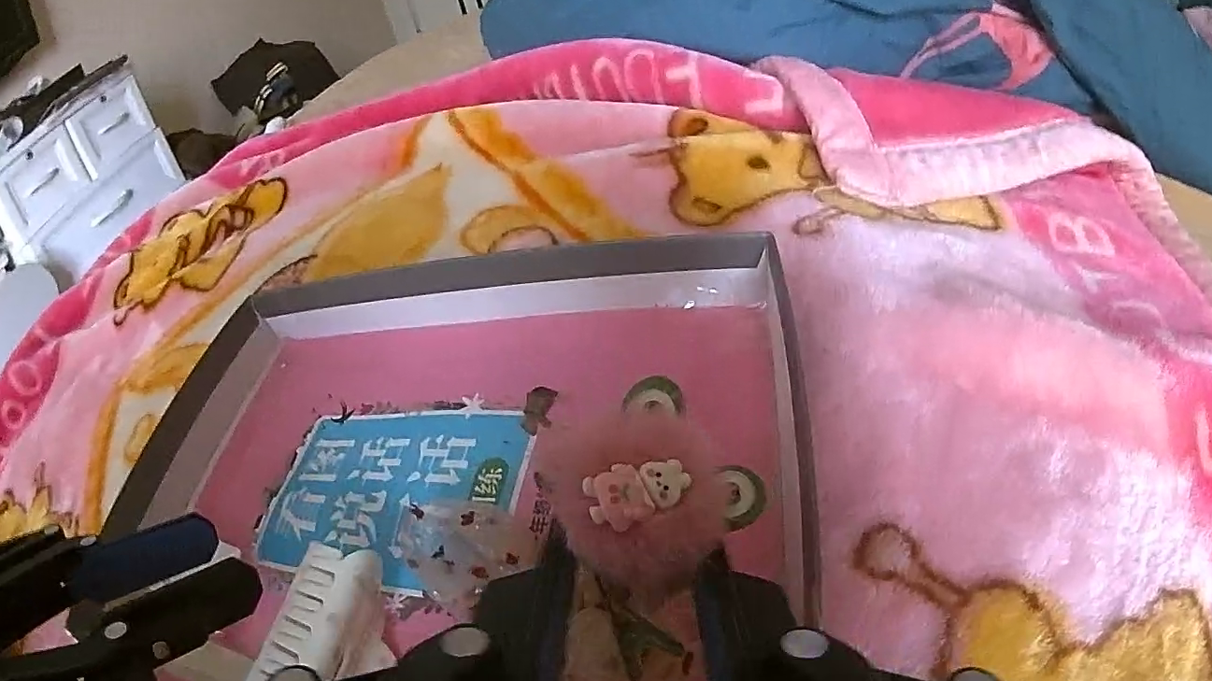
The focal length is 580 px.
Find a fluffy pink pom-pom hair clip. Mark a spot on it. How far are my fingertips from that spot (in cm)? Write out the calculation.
Where the fingertips would meet: pixel (637, 550), depth ≈ 12.9 cm
Fluffy pink pom-pom hair clip: pixel (634, 484), depth ≈ 9.8 cm
Forward = object depth - fingertip depth = 9.8 - 12.9 = -3.1 cm
Right of the fingertips ≈ -0.1 cm
Down from the fingertips ≈ -2.1 cm
Total distance = sqrt(forward^2 + right^2 + down^2) = sqrt((-3.1)^2 + (-0.1)^2 + (-2.1)^2) = 3.7 cm
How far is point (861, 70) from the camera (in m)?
0.38
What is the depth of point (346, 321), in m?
0.29
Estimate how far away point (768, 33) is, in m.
0.36
